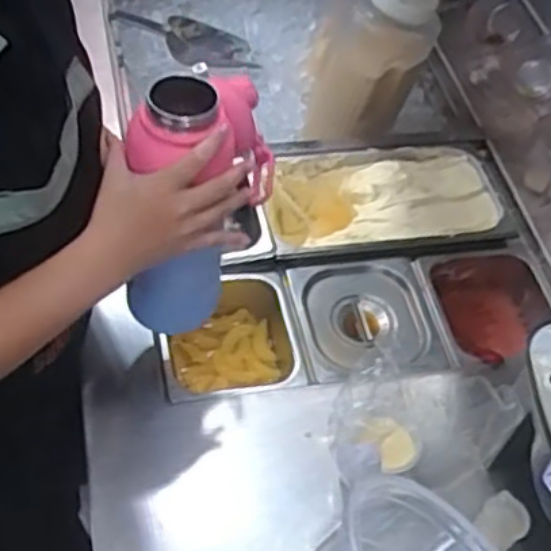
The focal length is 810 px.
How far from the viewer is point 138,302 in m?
0.751

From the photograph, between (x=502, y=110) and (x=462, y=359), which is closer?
(x=462, y=359)

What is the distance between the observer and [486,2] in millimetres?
1145

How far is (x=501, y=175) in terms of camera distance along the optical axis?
111.2 centimetres

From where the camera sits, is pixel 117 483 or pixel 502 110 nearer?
pixel 117 483

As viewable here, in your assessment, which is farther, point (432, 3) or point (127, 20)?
point (127, 20)

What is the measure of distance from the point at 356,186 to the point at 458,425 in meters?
0.433

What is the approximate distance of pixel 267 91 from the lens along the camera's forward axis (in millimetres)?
1278

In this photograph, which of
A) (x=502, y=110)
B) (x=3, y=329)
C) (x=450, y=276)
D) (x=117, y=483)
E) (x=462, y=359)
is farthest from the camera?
(x=502, y=110)

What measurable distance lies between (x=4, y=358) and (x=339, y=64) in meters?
0.674

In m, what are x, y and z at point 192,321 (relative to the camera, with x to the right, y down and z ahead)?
(-0.081, 0.045, 0.779)

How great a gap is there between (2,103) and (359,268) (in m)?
0.522

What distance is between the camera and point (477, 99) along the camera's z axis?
4.056 feet

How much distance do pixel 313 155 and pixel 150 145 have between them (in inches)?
18.18

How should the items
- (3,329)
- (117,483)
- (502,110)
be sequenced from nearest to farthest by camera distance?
1. (3,329)
2. (117,483)
3. (502,110)

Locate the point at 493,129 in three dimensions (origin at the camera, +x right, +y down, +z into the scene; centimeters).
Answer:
(30.7, -20.5, 118.1)

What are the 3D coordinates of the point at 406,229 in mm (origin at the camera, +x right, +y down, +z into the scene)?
(161, -55, 1015)

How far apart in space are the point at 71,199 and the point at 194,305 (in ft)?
0.588

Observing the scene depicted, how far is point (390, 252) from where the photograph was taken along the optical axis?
39.06 inches

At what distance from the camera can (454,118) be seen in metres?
1.181

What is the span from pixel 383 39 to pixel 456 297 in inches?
13.34

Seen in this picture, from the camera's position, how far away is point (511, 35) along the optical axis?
3.828ft

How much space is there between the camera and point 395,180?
105.6 cm
